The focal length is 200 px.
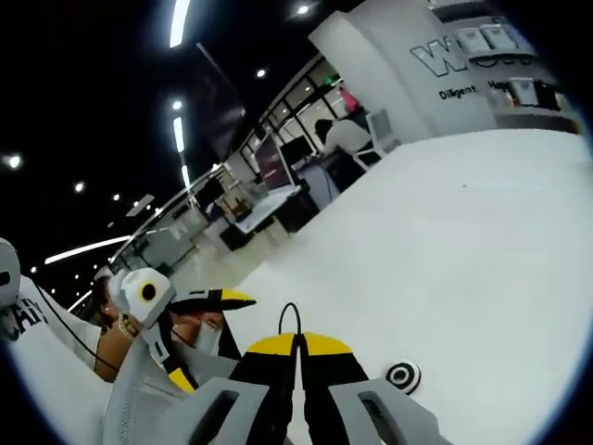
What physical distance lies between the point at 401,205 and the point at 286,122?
4133 mm

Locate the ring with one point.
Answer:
(287, 315)

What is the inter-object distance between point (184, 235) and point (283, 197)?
4.54 m

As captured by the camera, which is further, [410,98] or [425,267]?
[410,98]

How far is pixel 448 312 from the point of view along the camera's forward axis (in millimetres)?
179

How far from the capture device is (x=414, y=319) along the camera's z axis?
206 mm

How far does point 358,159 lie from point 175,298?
1.99 m

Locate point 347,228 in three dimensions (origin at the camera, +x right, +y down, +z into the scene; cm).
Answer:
(12.8, -1.7, 50.6)

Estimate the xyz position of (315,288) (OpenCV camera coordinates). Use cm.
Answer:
(3.2, 10.5, 37.4)

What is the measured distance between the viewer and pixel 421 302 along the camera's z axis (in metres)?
0.22

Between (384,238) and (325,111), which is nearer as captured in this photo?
(384,238)

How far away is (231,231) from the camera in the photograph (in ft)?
11.33

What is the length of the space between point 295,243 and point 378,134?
1572 millimetres

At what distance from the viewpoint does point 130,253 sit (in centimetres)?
298.7

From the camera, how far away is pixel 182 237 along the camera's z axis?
4.28 meters

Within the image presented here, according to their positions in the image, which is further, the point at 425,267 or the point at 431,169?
the point at 431,169

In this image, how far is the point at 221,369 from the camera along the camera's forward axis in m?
0.26

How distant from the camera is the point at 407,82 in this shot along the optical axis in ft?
3.94
